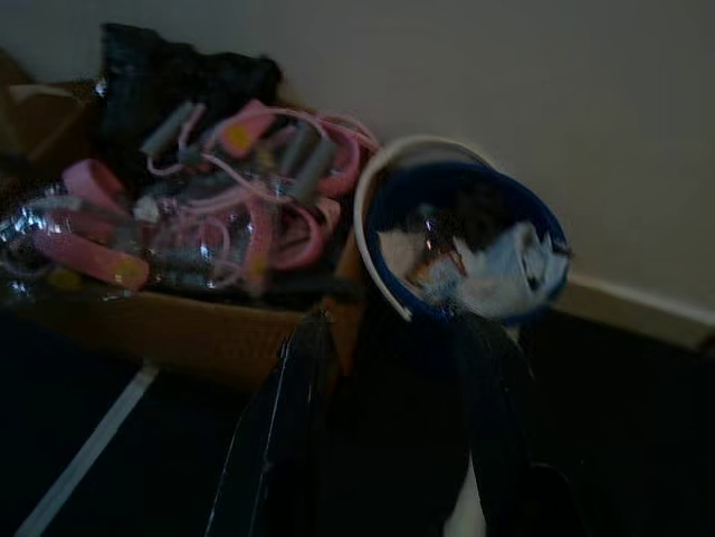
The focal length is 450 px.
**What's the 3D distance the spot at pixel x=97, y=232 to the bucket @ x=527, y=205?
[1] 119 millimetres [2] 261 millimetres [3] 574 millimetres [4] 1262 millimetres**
3

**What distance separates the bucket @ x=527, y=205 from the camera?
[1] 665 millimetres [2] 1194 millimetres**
1

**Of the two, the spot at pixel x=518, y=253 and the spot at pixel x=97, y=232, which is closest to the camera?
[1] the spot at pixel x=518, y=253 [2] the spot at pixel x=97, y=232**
2

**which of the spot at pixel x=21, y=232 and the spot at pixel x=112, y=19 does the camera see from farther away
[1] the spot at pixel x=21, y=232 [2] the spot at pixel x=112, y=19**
2

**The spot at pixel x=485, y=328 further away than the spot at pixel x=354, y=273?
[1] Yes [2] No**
2

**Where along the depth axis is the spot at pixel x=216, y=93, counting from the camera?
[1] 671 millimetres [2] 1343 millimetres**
1

